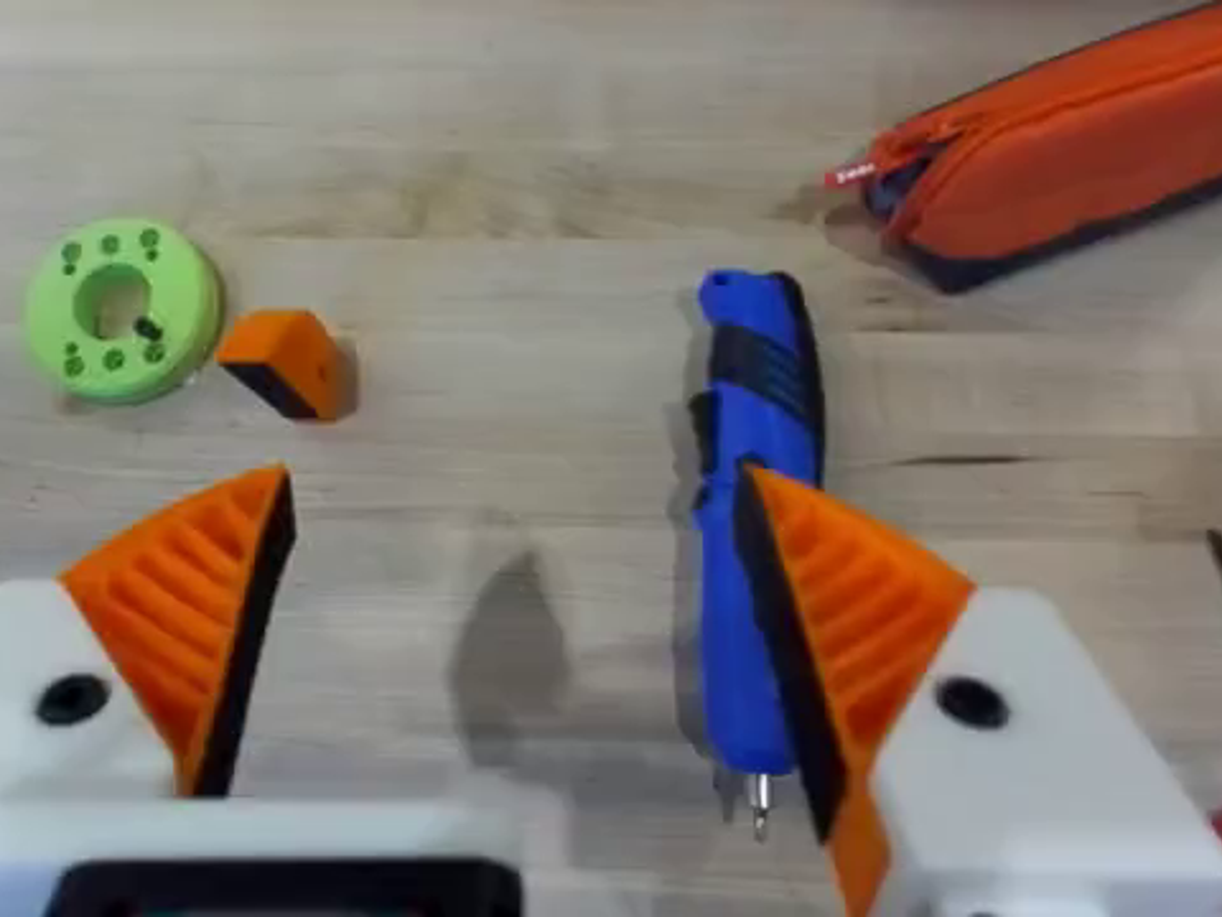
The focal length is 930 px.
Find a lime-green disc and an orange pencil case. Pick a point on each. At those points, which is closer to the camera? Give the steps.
Lime-green disc: pixel (123, 309), depth ≈ 44.9 cm
Orange pencil case: pixel (1157, 115), depth ≈ 33.9 cm
Compare the depths: 33.9 < 44.9
Answer: orange pencil case
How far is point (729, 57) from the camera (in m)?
0.46
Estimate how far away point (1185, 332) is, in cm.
40.8
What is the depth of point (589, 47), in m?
0.46
